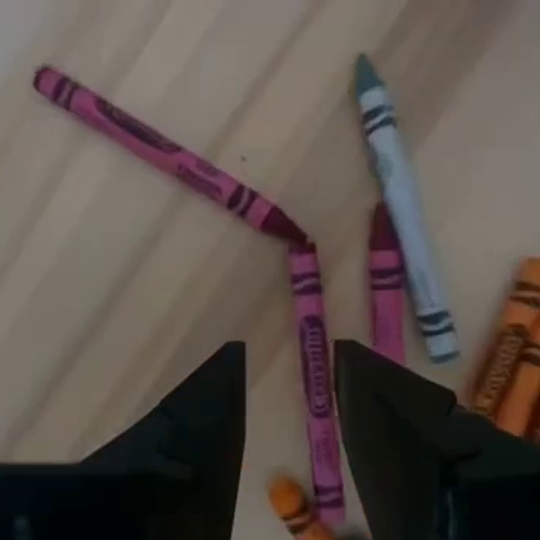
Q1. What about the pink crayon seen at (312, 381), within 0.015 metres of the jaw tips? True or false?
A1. False

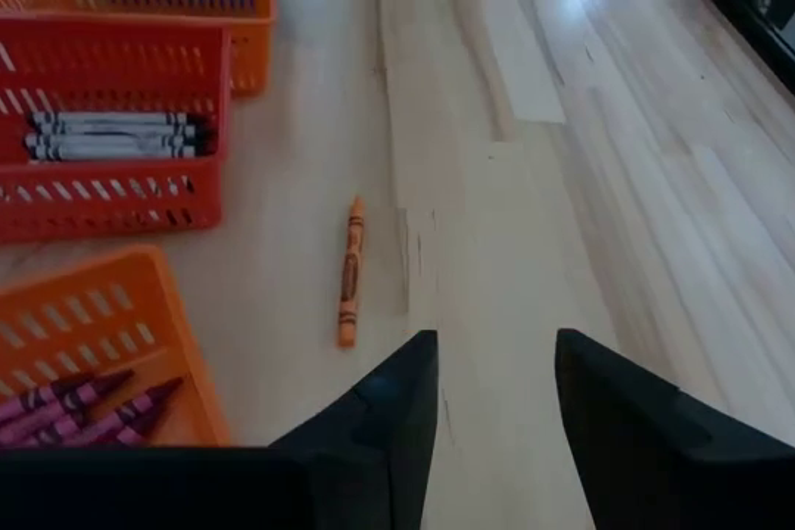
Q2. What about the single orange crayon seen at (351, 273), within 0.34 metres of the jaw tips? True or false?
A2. True

